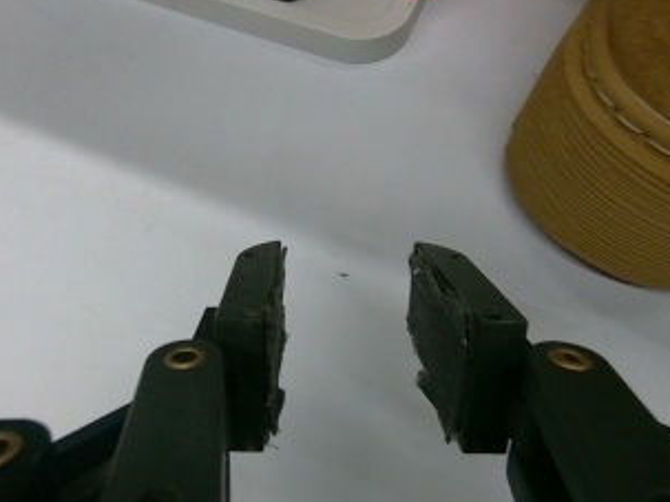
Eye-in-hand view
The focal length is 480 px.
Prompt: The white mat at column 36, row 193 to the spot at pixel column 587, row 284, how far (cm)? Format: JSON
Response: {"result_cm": 18.6}

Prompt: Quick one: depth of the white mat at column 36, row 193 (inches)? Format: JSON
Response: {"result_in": 6.3}

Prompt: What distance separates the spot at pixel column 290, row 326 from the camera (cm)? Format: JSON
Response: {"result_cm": 14.6}

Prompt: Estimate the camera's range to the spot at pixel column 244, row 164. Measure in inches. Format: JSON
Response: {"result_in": 6.6}

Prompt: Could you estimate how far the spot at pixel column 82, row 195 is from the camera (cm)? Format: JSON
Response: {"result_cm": 16.1}

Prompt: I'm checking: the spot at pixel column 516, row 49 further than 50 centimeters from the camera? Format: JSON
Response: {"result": false}

